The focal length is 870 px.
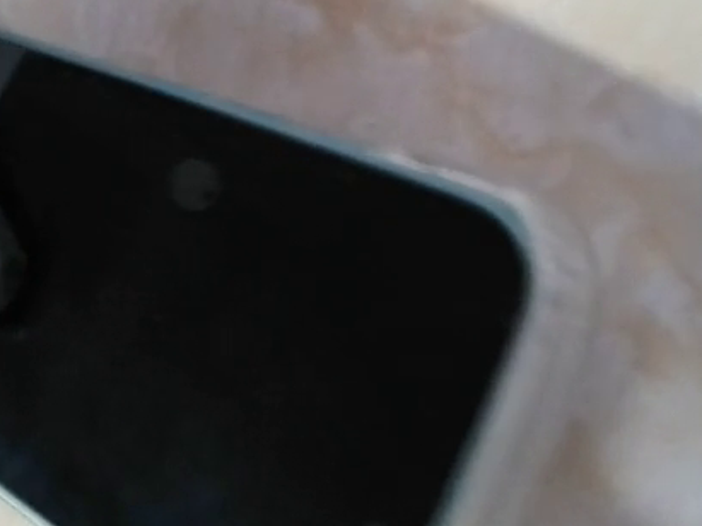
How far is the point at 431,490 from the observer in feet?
0.318

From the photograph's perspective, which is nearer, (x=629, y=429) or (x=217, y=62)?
(x=629, y=429)

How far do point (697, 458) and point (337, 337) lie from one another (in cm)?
4.9

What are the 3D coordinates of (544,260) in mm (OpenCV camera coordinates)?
(21, 0, 96)

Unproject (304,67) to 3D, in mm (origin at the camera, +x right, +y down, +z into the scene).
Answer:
(-9, -37, 162)

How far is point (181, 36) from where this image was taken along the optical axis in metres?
0.189

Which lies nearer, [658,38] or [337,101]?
[658,38]

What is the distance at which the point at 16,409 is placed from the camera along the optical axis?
127mm

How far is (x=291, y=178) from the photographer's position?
111 millimetres

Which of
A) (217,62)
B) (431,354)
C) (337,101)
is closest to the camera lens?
(431,354)

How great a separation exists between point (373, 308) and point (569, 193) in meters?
0.038

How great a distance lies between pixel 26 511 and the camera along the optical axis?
0.125 metres

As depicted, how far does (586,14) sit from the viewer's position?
0.410ft

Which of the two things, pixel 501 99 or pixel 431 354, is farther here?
pixel 501 99

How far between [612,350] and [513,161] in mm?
33

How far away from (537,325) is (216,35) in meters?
0.112

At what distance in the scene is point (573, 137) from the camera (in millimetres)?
124

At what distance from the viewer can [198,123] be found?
118 mm

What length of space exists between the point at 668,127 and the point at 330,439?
62 mm

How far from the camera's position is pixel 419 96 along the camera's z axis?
14.3cm

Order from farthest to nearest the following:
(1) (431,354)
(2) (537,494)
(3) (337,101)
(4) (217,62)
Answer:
(4) (217,62) → (3) (337,101) → (2) (537,494) → (1) (431,354)

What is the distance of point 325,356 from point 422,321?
0.52 inches

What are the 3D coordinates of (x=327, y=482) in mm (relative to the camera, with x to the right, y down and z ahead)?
(-3, 26, 103)
